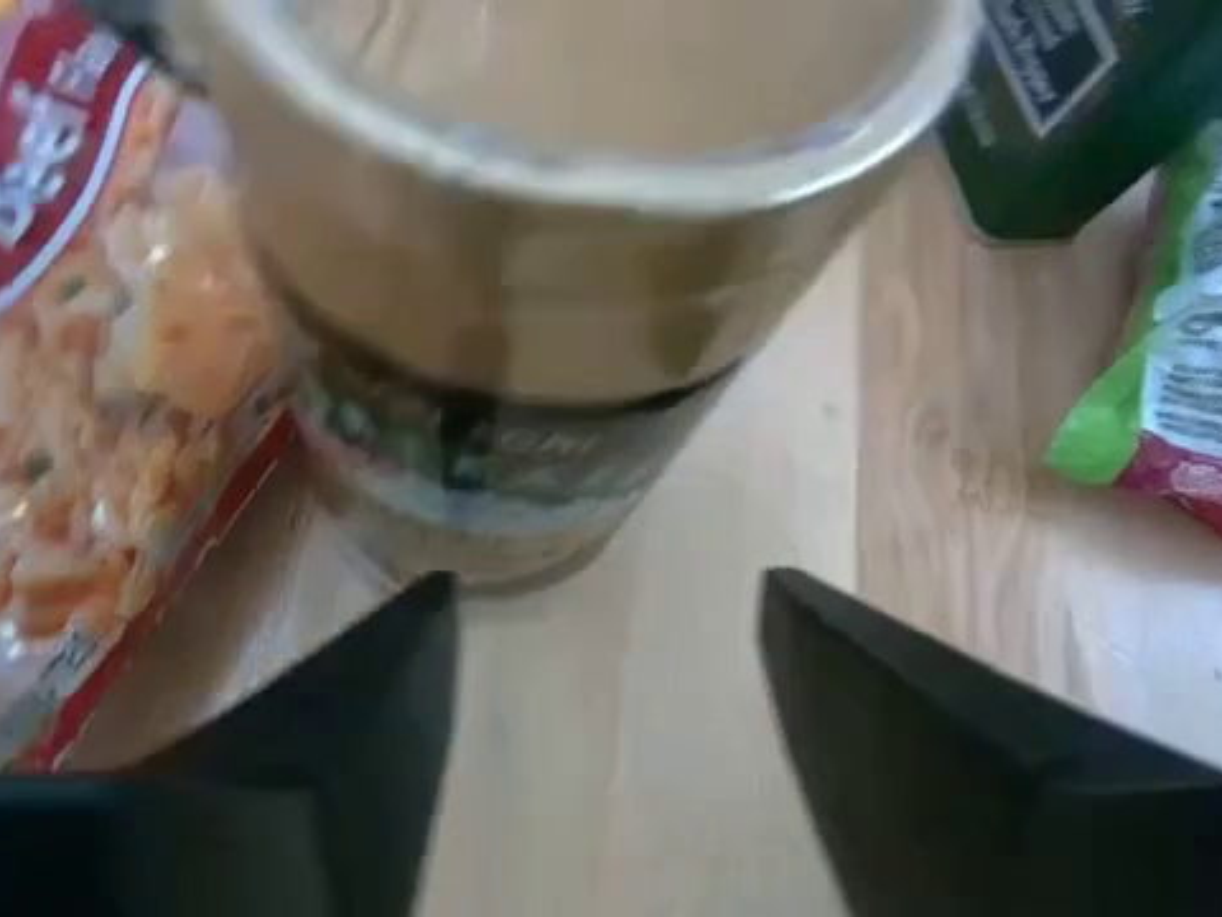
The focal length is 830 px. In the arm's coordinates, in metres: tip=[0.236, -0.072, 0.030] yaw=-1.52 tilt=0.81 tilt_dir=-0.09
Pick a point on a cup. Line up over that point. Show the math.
Cup: pixel (561, 179)
Going straight down, the gripper lands at: (566, 681)
Error right in the picture ~ -0.020 m
Error up in the picture ~ 0.006 m
Picture right, in the arm's axes = (cos(yaw), sin(yaw)) = (cos(-1.52), sin(-1.52)) = (0.051, -0.999)
Picture up, in the arm's axes = (-sin(yaw), cos(yaw)) = (0.999, 0.051)
Move = error right * picture right + error up * picture up = -0.020 * (0.051, -0.999) + 0.006 * (0.999, 0.051) = (0.005, 0.020) m
New position = tip + move = (0.236, -0.072) + (0.005, 0.020) = (0.241, -0.052) m
Length of the move = sqrt(0.005**2 + 0.020**2) = 0.021 m
Lined up already (within 0.02 m)? 0.021 >= 0.02, so no
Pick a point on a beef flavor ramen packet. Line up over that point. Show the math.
Beef flavor ramen packet: pixel (8, 436)
Going straight down, the gripper lands at: (566, 681)
Error right in the picture ~ -0.079 m
Error up in the picture ~ 0.017 m
Picture right, in the arm's axes = (cos(yaw), sin(yaw)) = (cos(-1.52), sin(-1.52)) = (0.051, -0.999)
Picture up, in the arm's axes = (-sin(yaw), cos(yaw)) = (0.999, 0.051)
Move = error right * picture right + error up * picture up = -0.079 * (0.051, -0.999) + 0.017 * (0.999, 0.051) = (0.013, 0.080) m
New position = tip + move = (0.236, -0.072) + (0.013, 0.080) = (0.249, 0.008) m
Length of the move = sqrt(0.013**2 + 0.080**2) = 0.081 m
Lined up already (within 0.02 m)? 0.081 >= 0.02, so no
